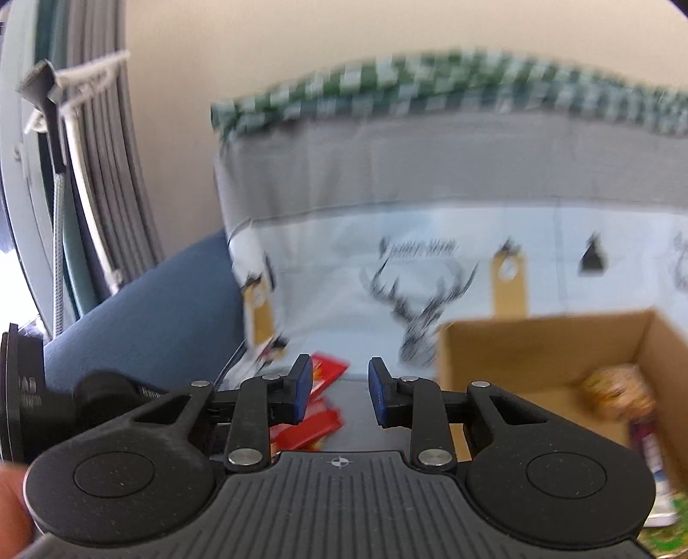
The camera is separated from the spot at (x=312, y=424) by 33.0 cm.
The distance from the camera to the spot at (x=312, y=129) is 50.5 cm.
From the viewpoint of this photo, the spot at (x=554, y=176) is 42.9 cm away.
The straight-line distance between the spot at (x=110, y=71) and the spot at (x=312, y=129) is 43.6 cm.
The distance from the camera to the spot at (x=110, y=71) is 38.7 cm.
Taking depth into account, the spot at (x=345, y=320) and the spot at (x=562, y=322) are 33.3 cm apart.
The spot at (x=332, y=299) sits 53.7 cm from the camera.
